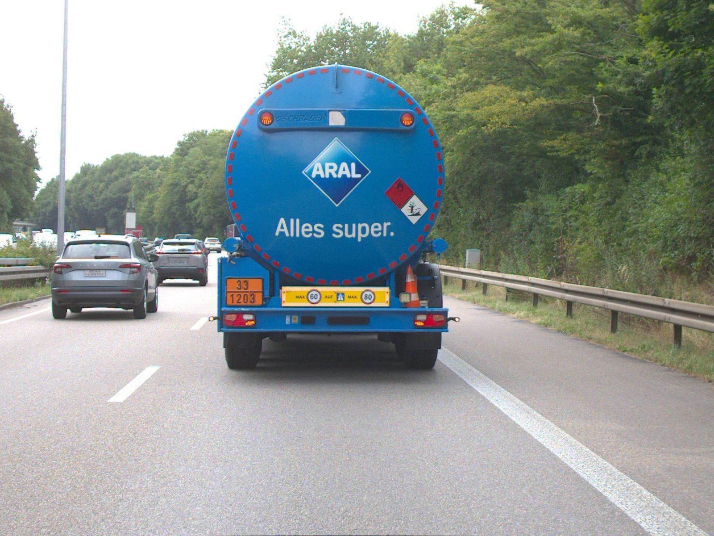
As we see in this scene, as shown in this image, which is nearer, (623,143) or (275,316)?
(275,316)

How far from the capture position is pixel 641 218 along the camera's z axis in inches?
1552

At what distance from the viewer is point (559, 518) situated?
8.49 metres

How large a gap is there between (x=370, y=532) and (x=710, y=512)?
2.06m

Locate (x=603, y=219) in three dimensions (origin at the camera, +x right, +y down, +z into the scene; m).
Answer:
(7.12, -1.41, 44.37)

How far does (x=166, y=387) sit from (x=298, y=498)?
23.1 ft

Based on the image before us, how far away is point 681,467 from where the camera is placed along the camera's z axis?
1045cm

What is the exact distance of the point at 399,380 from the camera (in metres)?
16.7

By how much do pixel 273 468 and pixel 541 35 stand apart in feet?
106

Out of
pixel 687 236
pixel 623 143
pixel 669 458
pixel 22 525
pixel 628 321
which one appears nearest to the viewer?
pixel 22 525

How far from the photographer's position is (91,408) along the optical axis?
13678 millimetres

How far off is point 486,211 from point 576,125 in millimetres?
9929

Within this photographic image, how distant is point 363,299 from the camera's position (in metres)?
15.5

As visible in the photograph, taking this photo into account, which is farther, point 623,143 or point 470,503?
point 623,143

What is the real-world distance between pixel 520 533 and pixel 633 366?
11.0 meters

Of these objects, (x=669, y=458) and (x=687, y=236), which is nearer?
(x=669, y=458)

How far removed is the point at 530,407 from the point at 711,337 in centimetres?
851

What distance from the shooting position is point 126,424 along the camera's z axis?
12.6 m

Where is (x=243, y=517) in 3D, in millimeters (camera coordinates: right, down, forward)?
(-623, 1359, 8392)

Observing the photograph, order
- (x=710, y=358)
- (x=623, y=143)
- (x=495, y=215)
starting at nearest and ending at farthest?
(x=710, y=358) → (x=623, y=143) → (x=495, y=215)

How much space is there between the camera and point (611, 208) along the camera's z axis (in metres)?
42.5

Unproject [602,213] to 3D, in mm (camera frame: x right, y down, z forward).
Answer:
(7050, -1552, 44054)

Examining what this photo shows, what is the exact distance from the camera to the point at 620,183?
42.4 metres
